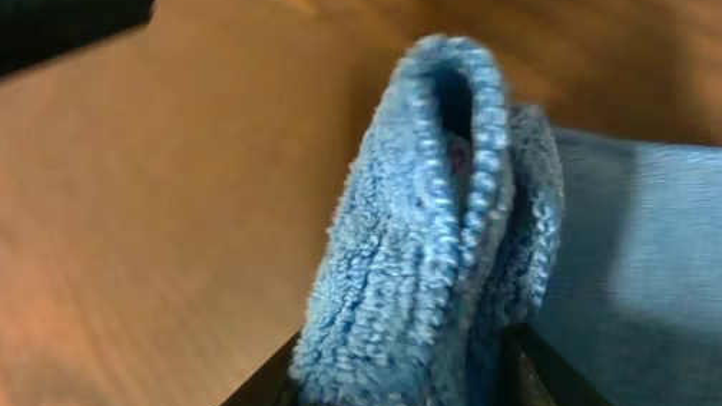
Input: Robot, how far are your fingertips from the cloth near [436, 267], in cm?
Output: The gap between the jaw tips and the cloth near [436, 267] is about 2.4 cm.
